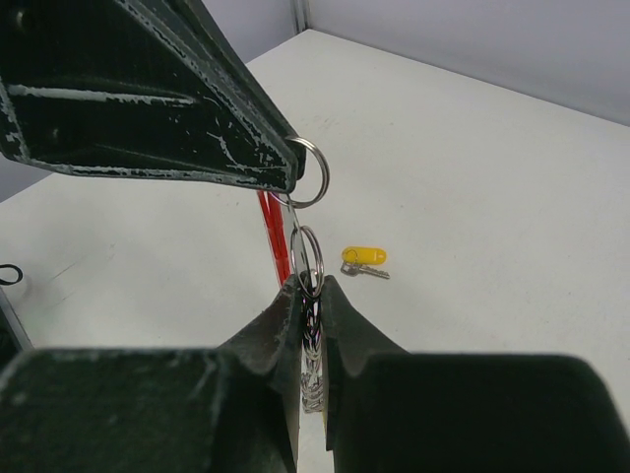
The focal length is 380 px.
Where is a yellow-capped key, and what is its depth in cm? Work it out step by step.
Location: (357, 255)
Opposite edges: (341, 254), (386, 257)
Size in pixels = √((386 − 341)² + (257 − 254)²) = 45 px
Actual size ≈ 4.8 cm
Depth = focal length × actual size ÷ size in pixels = 380 × 4.8 ÷ 45 = 40.5 cm
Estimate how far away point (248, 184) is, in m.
0.119
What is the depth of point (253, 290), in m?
0.413
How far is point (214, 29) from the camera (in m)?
0.110
